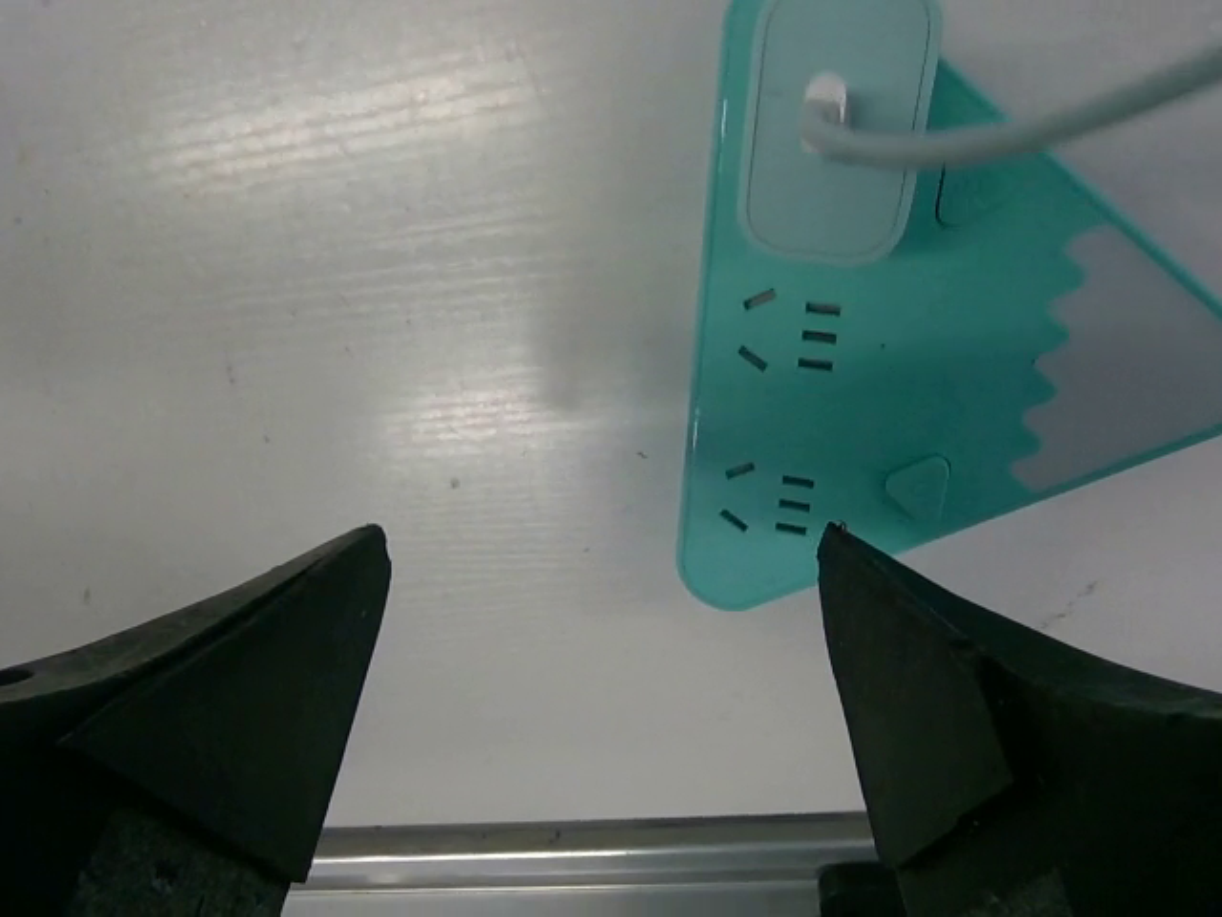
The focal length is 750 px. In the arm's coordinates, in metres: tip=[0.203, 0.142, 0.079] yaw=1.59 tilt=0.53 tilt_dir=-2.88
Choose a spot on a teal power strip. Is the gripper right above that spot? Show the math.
Teal power strip: at (909, 396)
Going straight down, the gripper lands at: (644, 429)
Error right in the image ≈ 0.064 m
Error up in the image ≈ 0.022 m
Image right, in the arm's axes = (cos(yaw), sin(yaw)) = (cos(1.59), sin(1.59)) = (-0.019, 1.000)
Image up, in the arm's axes = (-sin(yaw), cos(yaw)) = (-1.000, -0.019)
Move = error right · image right + error up · image up = 0.064 · (-0.019, 1.000) + 0.022 · (-1.000, -0.019) = (-0.023, 0.064) m
Target = tip + move = (0.203, 0.142) + (-0.023, 0.064) = (0.180, 0.206) m
Distance to move = √((-0.023)² + 0.064²) = 0.068 m
Lined up (within 0.02 m)? 0.068 ≥ 0.02, so no
